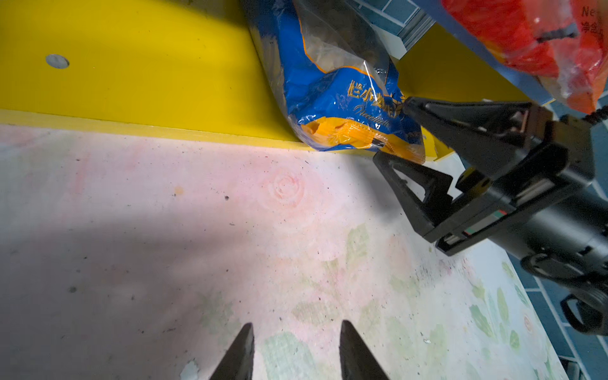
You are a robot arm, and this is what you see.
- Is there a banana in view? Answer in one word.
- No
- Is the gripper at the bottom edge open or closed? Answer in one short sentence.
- The gripper at the bottom edge is open.
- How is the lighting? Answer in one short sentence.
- The scene is lit well enough to see clearly, with some soft shadows on the pale surface.
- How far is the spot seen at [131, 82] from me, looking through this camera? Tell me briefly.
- Somewhere near 0.146 m.
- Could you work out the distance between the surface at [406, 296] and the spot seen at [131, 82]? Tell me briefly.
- Straight line: 0.301 m.
